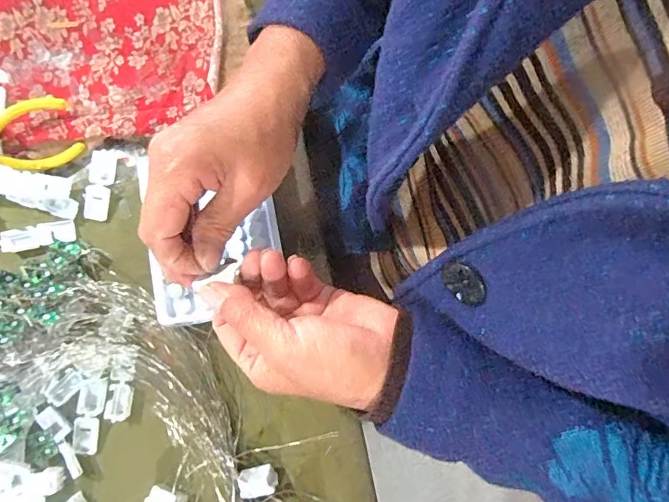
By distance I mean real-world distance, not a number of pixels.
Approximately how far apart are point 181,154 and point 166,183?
16mm

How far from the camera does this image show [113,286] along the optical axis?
0.340 metres

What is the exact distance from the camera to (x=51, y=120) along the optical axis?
365 millimetres

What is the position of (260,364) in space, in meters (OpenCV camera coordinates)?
(-0.043, 0.066, 0.271)

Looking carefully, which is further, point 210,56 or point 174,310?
point 210,56

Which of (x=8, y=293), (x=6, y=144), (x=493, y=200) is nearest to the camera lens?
(x=493, y=200)

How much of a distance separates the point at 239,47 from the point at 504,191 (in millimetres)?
251

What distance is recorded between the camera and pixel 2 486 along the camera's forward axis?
0.317m

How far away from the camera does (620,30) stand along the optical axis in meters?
0.183

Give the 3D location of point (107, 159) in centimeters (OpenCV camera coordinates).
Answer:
(-18.6, -7.5, 37.4)

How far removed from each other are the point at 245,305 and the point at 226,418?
0.446ft

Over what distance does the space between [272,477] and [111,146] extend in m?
0.289

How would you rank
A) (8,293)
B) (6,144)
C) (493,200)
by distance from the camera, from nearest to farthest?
(493,200) → (8,293) → (6,144)

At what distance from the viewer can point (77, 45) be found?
372 mm

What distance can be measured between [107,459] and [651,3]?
412 mm

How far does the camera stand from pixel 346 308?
0.937 ft

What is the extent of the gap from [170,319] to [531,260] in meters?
0.248

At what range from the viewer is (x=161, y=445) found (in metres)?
0.349

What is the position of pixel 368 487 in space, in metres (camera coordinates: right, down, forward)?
(0.024, 0.175, 0.351)

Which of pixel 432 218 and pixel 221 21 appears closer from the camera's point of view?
pixel 432 218

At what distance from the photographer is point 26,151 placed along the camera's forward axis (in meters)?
0.364

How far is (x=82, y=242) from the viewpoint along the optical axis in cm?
36.8

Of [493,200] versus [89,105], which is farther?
[89,105]
